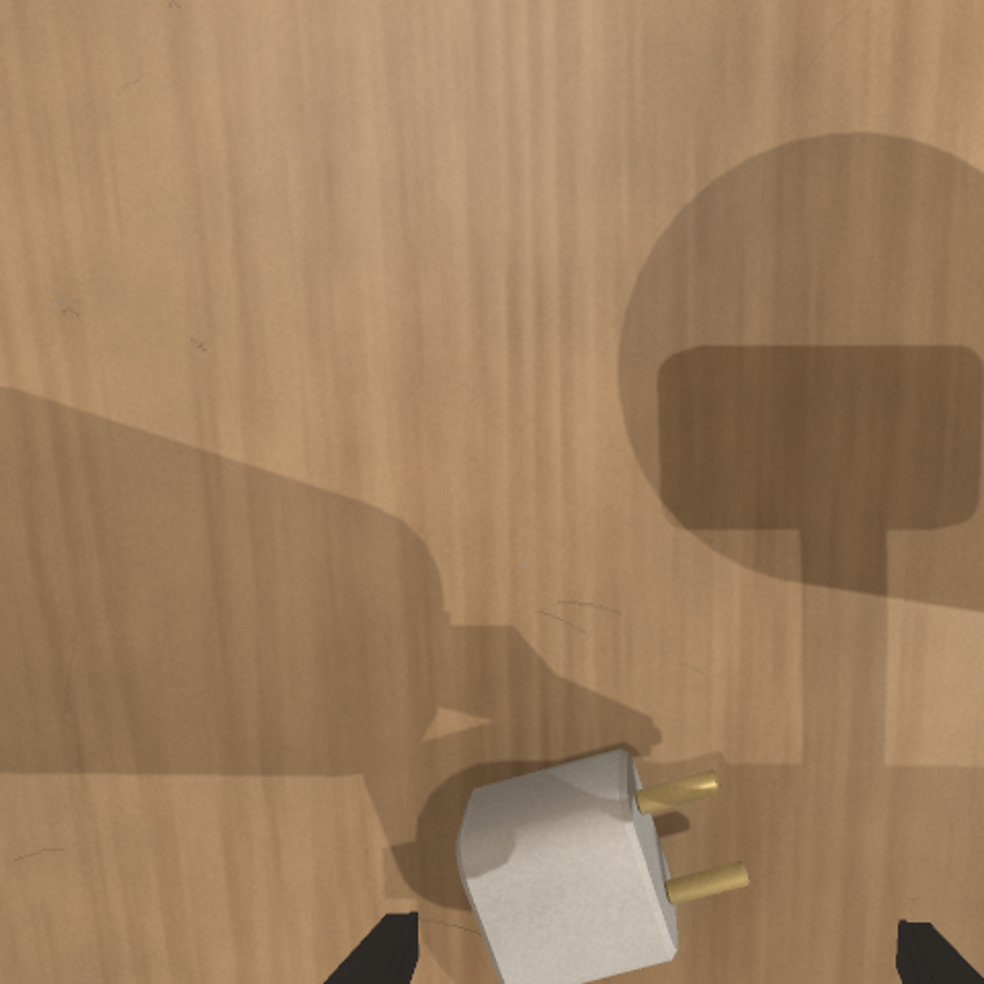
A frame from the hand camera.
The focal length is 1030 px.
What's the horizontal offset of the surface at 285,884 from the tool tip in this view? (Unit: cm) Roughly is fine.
7 cm to the left

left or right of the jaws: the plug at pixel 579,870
Left

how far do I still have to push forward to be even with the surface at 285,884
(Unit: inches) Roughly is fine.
2 in

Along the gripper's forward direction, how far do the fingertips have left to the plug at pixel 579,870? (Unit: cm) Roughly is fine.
2 cm

